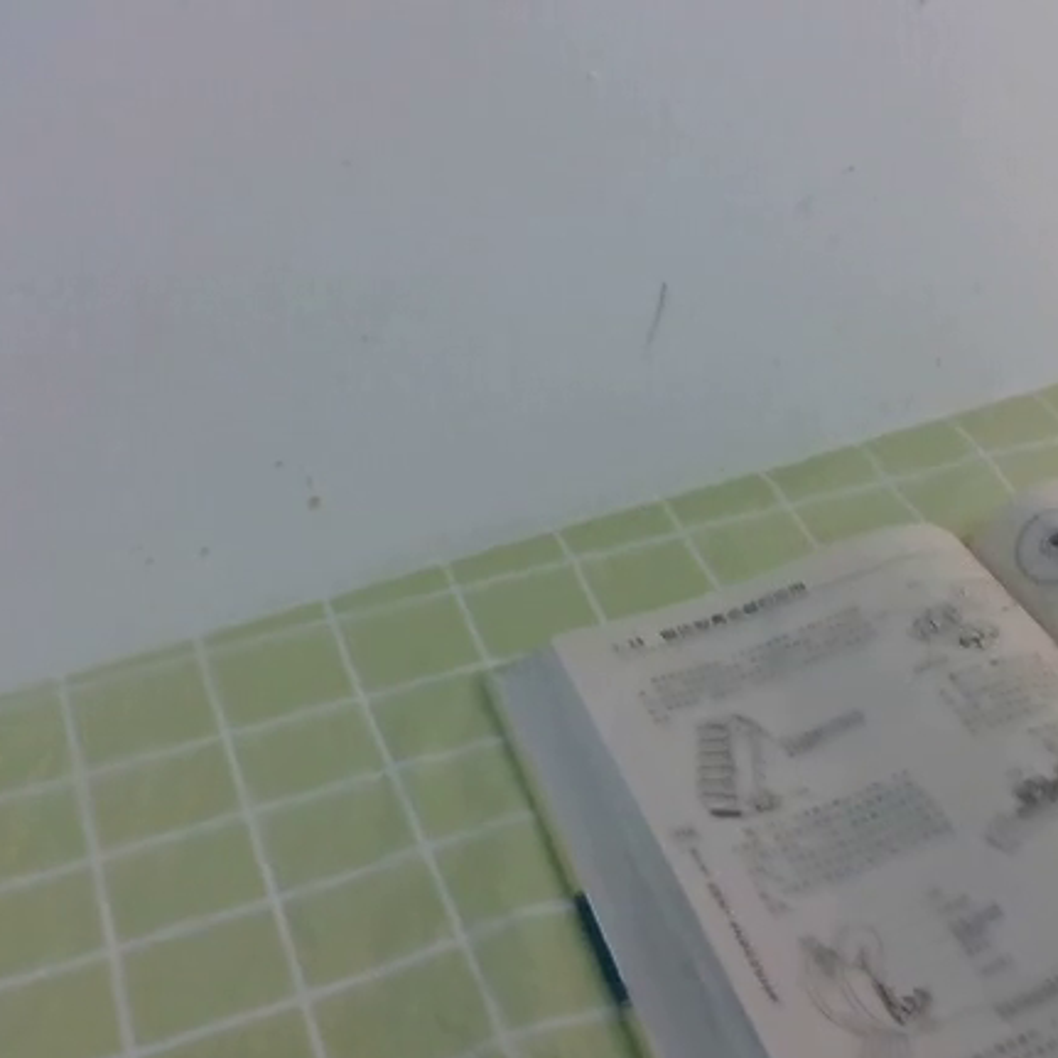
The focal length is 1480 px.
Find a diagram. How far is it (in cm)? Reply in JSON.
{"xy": [850, 992], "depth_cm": 43.5}
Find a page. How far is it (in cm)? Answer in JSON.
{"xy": [916, 833], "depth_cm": 48.0}
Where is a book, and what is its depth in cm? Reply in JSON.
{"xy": [872, 796], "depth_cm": 49.5}
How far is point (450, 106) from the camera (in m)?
0.502
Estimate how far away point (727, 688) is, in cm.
54.7
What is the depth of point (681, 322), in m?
0.604
